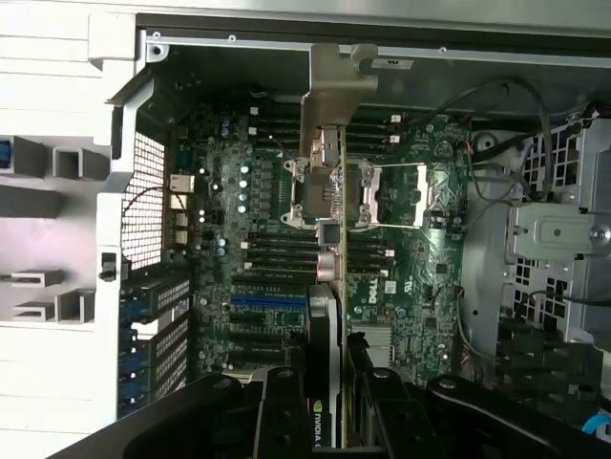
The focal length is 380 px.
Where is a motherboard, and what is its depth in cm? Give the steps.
Position in the image: (253, 215)
Opposite edges: (171, 236), (462, 248)
Size in pixels = sqrt((462 - 171)^2 + (248 - 236)^2) = 291 px
Actual size: about 30.2 cm
Depth = focal length * actual size / size in pixels = 380 * 30.2 / 291 = 39.4 cm
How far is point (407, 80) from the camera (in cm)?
30.6
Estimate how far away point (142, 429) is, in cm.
7.9
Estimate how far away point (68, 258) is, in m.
0.415
